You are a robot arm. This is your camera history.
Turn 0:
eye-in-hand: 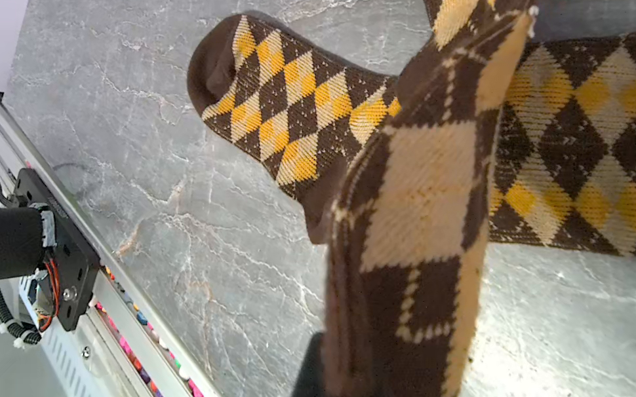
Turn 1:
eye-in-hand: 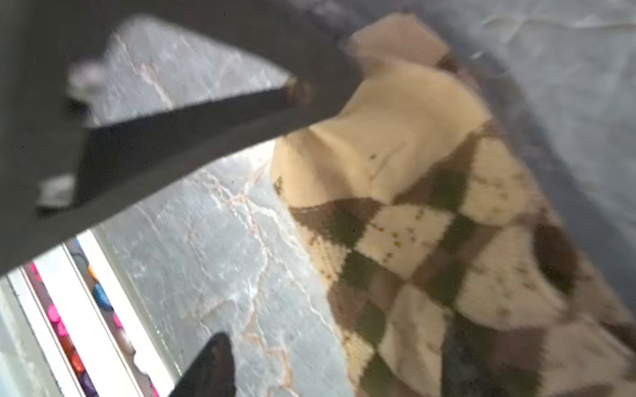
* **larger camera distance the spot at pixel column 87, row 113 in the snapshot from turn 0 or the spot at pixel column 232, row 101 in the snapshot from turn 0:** the spot at pixel column 87, row 113 in the snapshot from turn 0
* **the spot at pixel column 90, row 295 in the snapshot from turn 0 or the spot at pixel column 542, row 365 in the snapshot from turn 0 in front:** the spot at pixel column 542, row 365 in the snapshot from turn 0
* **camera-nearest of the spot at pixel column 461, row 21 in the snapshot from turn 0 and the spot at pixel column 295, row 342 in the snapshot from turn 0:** the spot at pixel column 461, row 21 in the snapshot from turn 0
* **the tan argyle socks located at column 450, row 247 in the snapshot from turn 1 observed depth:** 13.5 cm
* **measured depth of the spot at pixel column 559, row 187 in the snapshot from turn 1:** 13.3 cm
